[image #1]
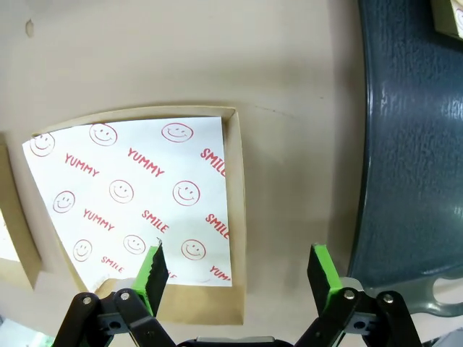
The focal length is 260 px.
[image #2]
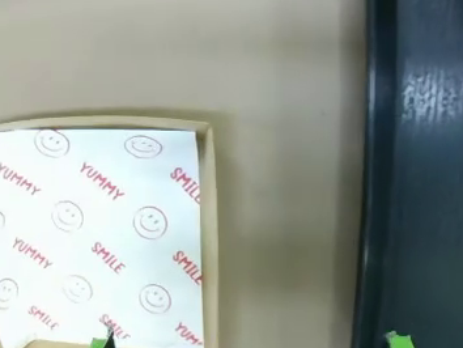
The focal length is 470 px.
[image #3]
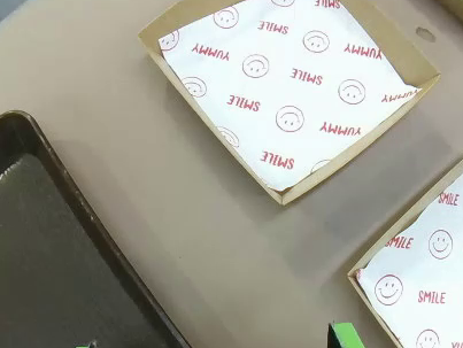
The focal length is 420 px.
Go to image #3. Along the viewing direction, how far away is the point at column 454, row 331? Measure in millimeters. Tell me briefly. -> Depth: 219 millimetres.
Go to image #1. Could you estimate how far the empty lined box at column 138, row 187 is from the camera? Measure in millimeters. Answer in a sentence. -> It's about 166 millimetres away.
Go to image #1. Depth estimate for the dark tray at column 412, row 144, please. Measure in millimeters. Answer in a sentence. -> I'd estimate 141 millimetres.
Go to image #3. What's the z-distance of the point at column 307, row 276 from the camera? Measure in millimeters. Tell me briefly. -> 236 millimetres, roughly.
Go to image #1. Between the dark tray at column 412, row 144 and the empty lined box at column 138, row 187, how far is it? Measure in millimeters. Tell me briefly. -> About 183 millimetres, straight-line.
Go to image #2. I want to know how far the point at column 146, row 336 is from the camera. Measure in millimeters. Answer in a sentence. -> I'd say 253 millimetres.
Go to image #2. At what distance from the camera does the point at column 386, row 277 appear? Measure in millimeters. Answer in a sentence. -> It's about 228 millimetres away.
